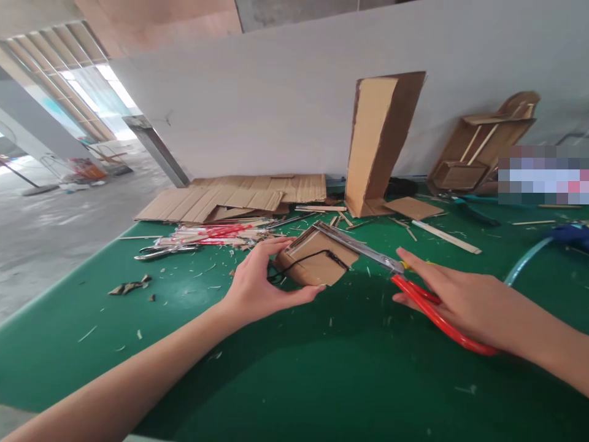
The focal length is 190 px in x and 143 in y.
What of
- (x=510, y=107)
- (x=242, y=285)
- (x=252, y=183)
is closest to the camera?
(x=242, y=285)

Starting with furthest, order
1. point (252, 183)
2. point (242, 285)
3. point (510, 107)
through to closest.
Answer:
1. point (252, 183)
2. point (510, 107)
3. point (242, 285)

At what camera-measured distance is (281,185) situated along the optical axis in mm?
524

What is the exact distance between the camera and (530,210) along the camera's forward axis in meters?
0.387

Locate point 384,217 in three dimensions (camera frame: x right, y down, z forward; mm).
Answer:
(198, -9, 422)

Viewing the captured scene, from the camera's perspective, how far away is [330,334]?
234 mm

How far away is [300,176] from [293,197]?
146 mm

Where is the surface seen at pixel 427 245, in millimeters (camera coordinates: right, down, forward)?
(237, 58, 341)

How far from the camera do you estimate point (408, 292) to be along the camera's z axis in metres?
0.207

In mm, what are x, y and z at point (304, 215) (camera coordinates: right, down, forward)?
(24, -18, 462)

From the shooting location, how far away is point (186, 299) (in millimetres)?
303

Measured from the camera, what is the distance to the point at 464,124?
0.391 m

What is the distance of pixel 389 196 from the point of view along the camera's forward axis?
495mm

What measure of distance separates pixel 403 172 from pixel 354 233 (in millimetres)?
340

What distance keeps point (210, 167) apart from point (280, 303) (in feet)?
2.038

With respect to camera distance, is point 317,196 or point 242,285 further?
point 317,196

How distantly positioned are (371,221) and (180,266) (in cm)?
40.0

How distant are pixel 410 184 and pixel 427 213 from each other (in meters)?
0.137

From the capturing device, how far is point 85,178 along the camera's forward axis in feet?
9.915

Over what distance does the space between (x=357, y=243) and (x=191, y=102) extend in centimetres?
80.0

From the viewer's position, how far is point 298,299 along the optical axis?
0.709ft
